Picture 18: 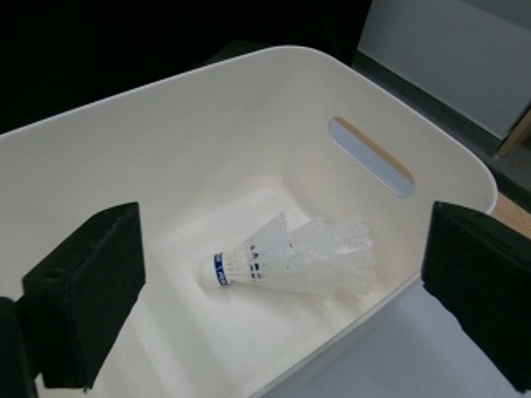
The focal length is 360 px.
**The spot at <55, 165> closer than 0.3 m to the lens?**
Yes.

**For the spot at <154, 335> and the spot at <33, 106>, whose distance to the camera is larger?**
The spot at <33, 106>.

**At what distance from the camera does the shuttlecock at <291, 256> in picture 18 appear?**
About 0.272 m.

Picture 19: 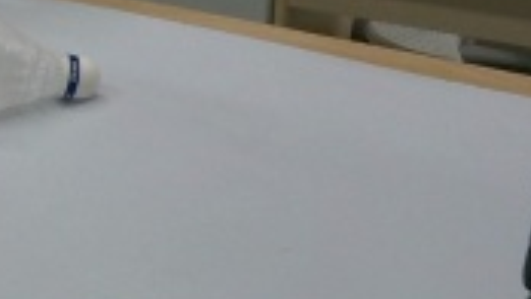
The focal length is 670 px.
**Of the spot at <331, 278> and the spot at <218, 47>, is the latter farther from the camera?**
Yes.

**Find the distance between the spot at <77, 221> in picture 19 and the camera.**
About 0.276 m.

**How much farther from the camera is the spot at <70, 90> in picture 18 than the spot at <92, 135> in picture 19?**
0.432 m.

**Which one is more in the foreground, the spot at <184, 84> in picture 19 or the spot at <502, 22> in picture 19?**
The spot at <184, 84> in picture 19.

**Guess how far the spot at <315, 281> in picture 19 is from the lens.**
About 0.256 m.

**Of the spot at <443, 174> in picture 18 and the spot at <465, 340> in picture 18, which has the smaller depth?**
The spot at <443, 174> in picture 18.

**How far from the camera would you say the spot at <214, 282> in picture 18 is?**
About 0.282 m.

